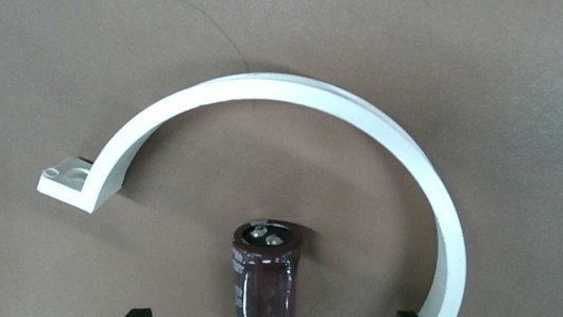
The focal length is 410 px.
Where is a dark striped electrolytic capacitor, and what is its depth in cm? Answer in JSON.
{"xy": [267, 246], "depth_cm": 17.0}
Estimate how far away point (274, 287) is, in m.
0.170
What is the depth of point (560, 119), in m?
0.157
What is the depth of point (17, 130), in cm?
18.6
